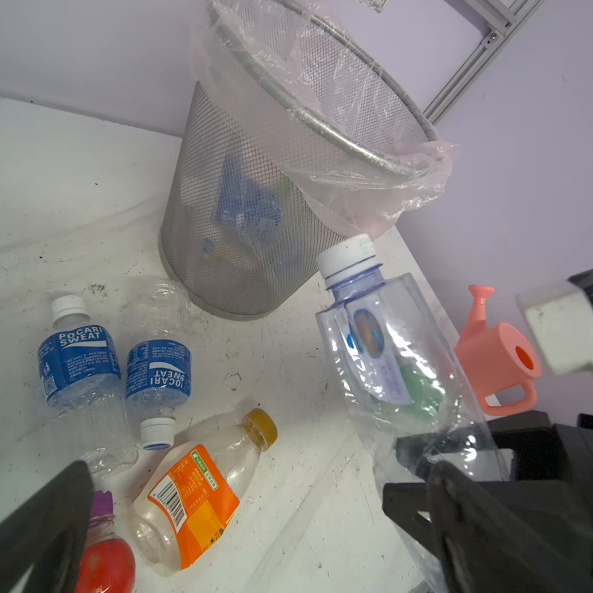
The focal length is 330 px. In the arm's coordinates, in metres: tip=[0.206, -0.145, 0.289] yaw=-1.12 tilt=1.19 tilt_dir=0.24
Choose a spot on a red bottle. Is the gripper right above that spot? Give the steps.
Red bottle: at (106, 571)
Spot straight below the gripper: (123, 545)
Offset right in the picture ≈ -0.009 m
Offset up in the picture ≈ -0.014 m
Picture right, in the arm's axes = (cos(yaw), sin(yaw)) = (cos(-1.12), sin(-1.12)) = (0.436, -0.900)
Picture up, in the arm's axes = (-sin(yaw), cos(yaw)) = (0.900, 0.436)
Move = offset right × picture right + offset up × picture up = -0.009 × (0.436, -0.900) + (-0.014) × (0.900, 0.436) = (-0.017, 0.002) m
New position = tip + move = (0.206, -0.145) + (-0.017, 0.002) = (0.189, -0.143) m
Distance to move = √((-0.017)² + 0.002²) = 0.017 m
Lined up (within 0.02 m)? 0.017 < 0.02, so yes
